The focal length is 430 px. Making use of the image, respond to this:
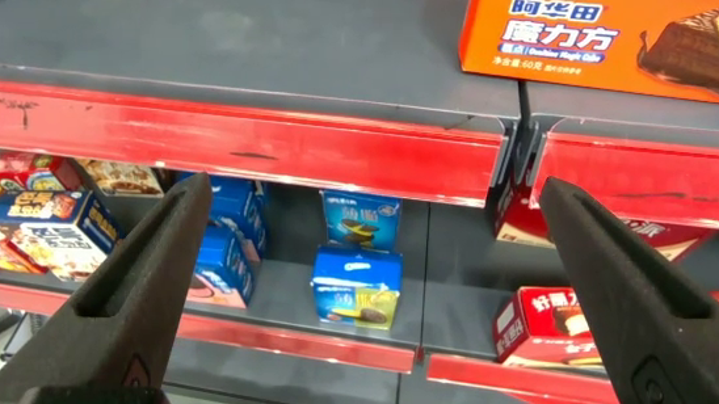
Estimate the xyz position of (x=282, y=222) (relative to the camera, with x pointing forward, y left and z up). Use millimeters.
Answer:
(647, 117, -31)

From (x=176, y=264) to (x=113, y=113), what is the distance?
6.77 inches

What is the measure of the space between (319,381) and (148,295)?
0.732 m

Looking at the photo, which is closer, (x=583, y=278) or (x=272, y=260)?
(x=583, y=278)

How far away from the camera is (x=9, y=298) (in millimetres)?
614

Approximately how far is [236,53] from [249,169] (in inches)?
2.61

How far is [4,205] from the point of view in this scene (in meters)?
0.490

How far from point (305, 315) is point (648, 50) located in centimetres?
47.7

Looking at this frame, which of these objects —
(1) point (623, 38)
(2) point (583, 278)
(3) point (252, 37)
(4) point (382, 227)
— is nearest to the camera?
(2) point (583, 278)

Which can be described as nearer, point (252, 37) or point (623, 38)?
point (623, 38)

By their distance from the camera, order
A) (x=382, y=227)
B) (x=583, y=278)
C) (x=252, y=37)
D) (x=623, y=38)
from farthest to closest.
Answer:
(x=382, y=227), (x=252, y=37), (x=623, y=38), (x=583, y=278)

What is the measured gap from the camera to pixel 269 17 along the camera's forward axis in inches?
10.11

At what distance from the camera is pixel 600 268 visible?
9.8 centimetres

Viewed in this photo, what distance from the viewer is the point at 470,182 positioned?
220mm

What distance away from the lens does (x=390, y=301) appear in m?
0.486

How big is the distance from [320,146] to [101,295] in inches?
5.93

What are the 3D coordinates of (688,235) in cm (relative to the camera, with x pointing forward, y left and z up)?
(51.8, -39.3, -4.0)

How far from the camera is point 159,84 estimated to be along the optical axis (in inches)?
8.85

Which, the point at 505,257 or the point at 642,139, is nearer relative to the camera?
the point at 642,139

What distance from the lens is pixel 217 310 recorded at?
0.567m

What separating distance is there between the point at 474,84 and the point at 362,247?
403 mm

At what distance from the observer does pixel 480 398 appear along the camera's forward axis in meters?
0.719

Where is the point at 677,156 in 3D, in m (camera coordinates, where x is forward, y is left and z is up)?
(0.199, -0.146, 0.021)
